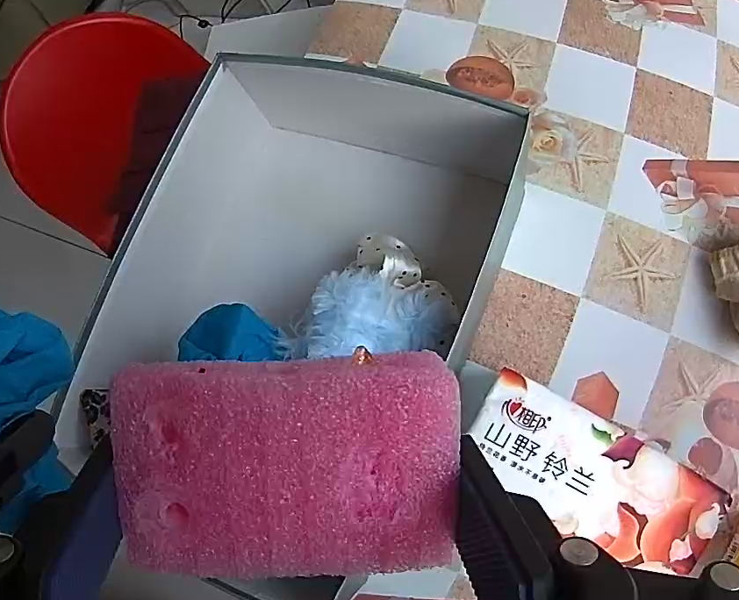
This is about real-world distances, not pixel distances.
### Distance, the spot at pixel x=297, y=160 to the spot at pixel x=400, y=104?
about 113 mm

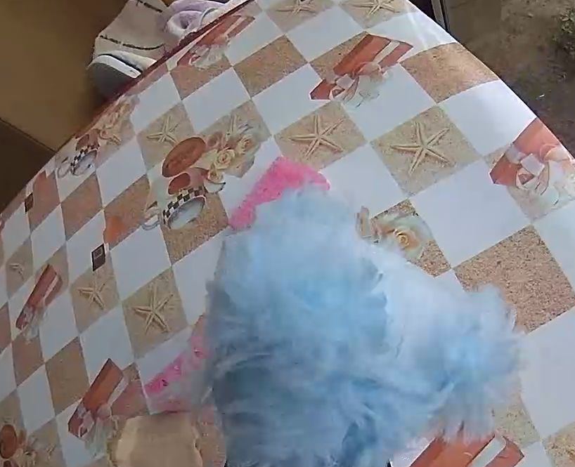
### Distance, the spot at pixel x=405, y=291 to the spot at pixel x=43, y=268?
about 480 mm

